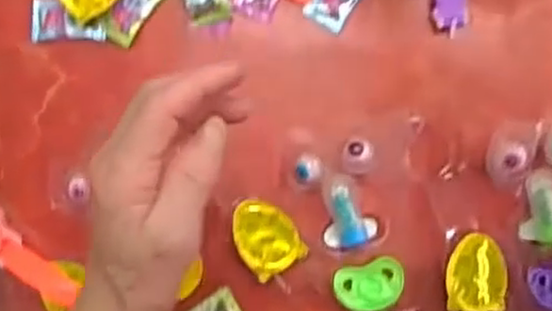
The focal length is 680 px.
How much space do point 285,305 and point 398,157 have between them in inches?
5.07

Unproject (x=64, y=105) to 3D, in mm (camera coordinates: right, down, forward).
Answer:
(-153, -36, 490)

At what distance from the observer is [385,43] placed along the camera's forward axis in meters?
0.49

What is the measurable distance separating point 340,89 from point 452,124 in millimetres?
81

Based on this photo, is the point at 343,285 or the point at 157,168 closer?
the point at 157,168

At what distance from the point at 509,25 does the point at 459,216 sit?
140 millimetres

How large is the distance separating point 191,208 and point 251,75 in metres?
0.21

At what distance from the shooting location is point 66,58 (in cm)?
49.7

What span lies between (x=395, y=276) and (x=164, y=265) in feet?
0.70

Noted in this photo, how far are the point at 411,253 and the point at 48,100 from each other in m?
0.28

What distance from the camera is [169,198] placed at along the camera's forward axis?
0.30 metres

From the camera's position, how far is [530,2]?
500mm

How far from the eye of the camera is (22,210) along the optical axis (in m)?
0.47

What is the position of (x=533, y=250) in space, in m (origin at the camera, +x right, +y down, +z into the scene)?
(0.174, 0.065, 0.471)

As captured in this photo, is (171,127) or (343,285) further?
(343,285)

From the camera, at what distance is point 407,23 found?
1.615 ft

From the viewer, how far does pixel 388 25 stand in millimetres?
492

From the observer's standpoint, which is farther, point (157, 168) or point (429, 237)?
point (429, 237)

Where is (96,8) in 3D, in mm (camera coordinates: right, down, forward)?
(-126, -102, 479)

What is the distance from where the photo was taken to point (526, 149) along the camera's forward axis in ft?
1.51

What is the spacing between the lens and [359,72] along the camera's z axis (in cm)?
48.8
